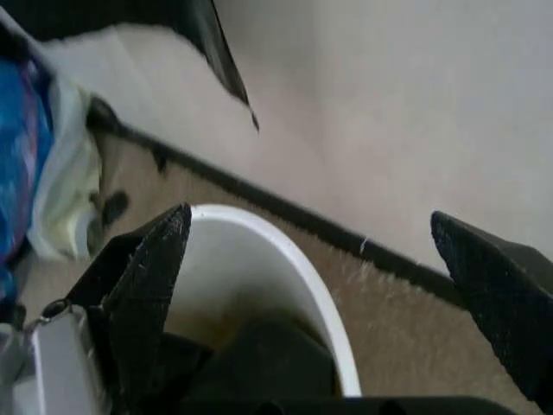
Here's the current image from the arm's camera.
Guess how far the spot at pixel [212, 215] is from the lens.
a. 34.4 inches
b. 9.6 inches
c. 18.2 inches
b. 9.6 inches
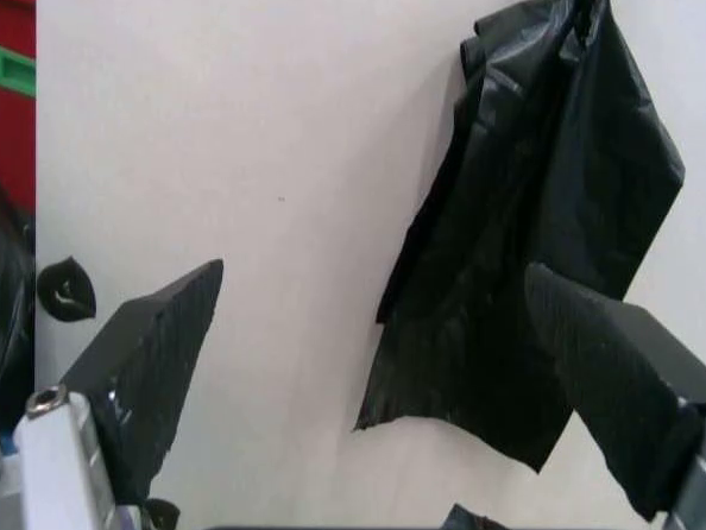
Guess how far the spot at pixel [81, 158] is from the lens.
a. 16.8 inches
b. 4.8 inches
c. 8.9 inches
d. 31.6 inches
a. 16.8 inches
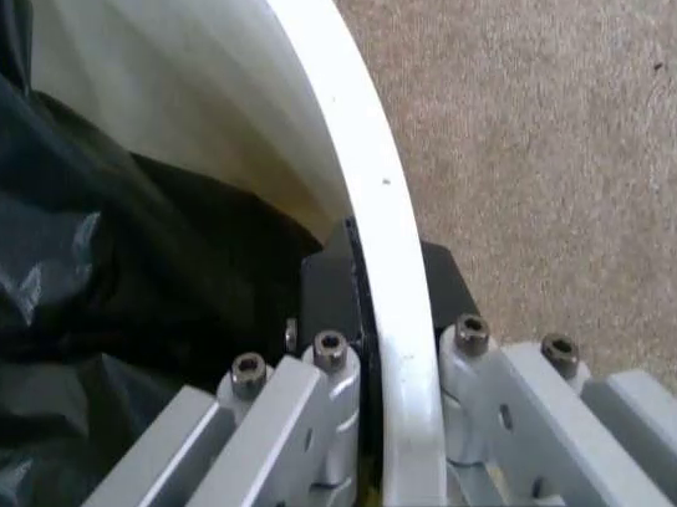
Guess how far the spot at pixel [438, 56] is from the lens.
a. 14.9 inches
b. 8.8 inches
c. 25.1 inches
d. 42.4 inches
a. 14.9 inches
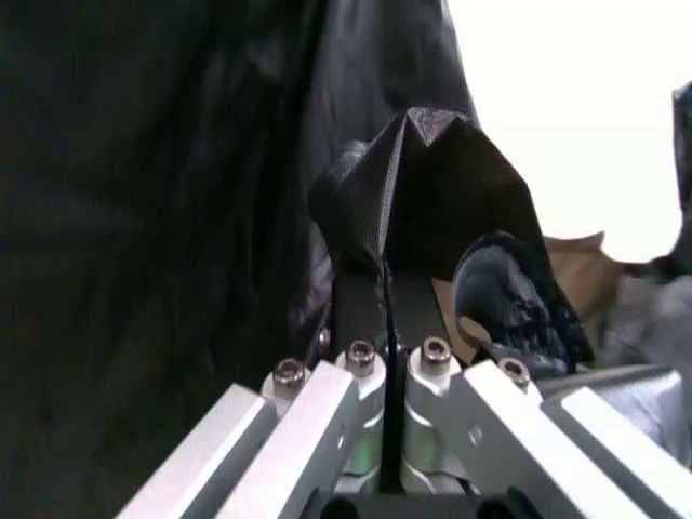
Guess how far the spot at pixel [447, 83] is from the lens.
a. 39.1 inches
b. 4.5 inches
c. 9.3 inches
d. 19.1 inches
c. 9.3 inches
